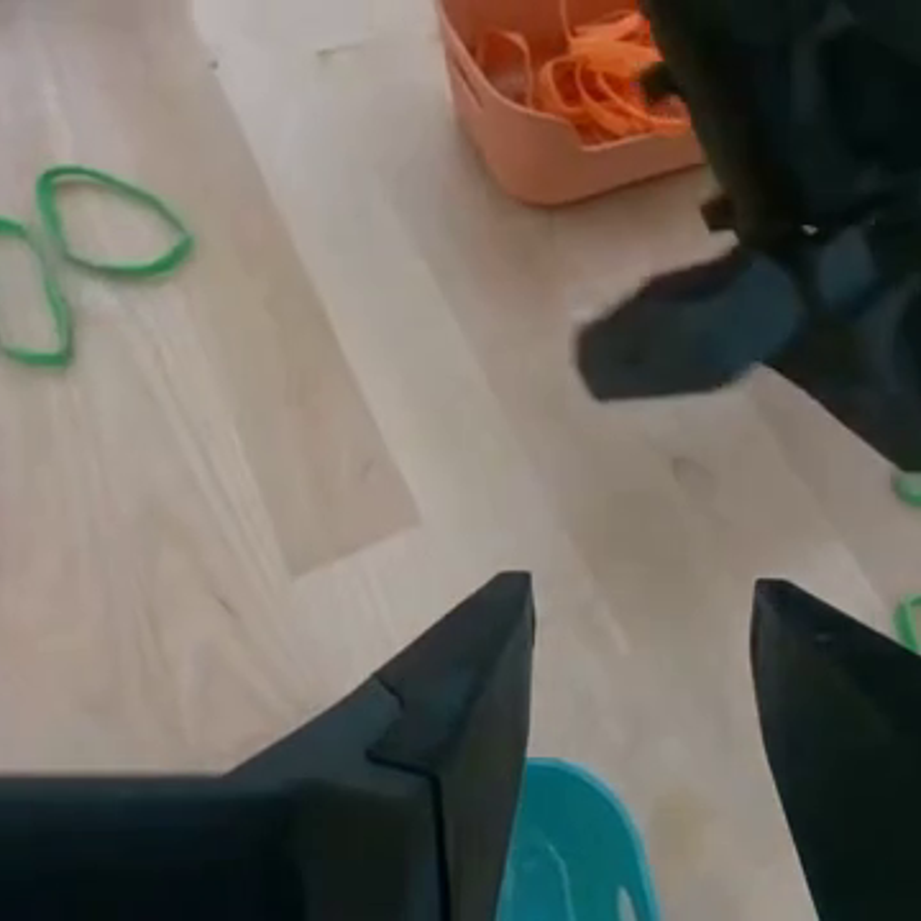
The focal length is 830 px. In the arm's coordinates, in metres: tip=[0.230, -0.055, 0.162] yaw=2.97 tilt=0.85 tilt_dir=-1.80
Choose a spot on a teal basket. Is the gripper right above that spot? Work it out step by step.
Teal basket: at (576, 860)
Spot straight below the gripper: (573, 784)
Gap right in the image: about -0.001 m
Gap up in the image: about -0.024 m
Image right, in the arm's axes = (cos(yaw), sin(yaw)) = (cos(2.97), sin(2.97)) = (-0.985, 0.171)
Image up, in the arm's axes = (-sin(yaw), cos(yaw)) = (-0.171, -0.985)
Move = gap right * image right + gap up * image up = -0.001 * (-0.985, 0.171) + (-0.024) * (-0.171, -0.985) = (0.005, 0.023) m
New position = tip + move = (0.230, -0.055) + (0.005, 0.023) = (0.235, -0.032) m
Distance to move = sqrt(0.005^2 + 0.023^2) = 0.024 m
Lined up (within 0.02 m)? 0.024 >= 0.02, so no
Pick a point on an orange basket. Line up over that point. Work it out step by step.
Orange basket: at (553, 170)
Spot straight below the gripper: (573, 784)
Gap right in the image: about -0.011 m
Gap up in the image: about 0.234 m
Image right, in the arm's axes = (cos(yaw), sin(yaw)) = (cos(2.97), sin(2.97)) = (-0.985, 0.171)
Image up, in the arm's axes = (-sin(yaw), cos(yaw)) = (-0.171, -0.985)
Move = gap right * image right + gap up * image up = -0.011 * (-0.985, 0.171) + 0.234 * (-0.171, -0.985) = (-0.029, -0.232) m
New position = tip + move = (0.230, -0.055) + (-0.029, -0.232) = (0.201, -0.287) m
Distance to move = sqrt((-0.029)^2 + (-0.232)^2) = 0.234 m
Lined up before the move (within 0.02 m)? 0.234 >= 0.02, so no
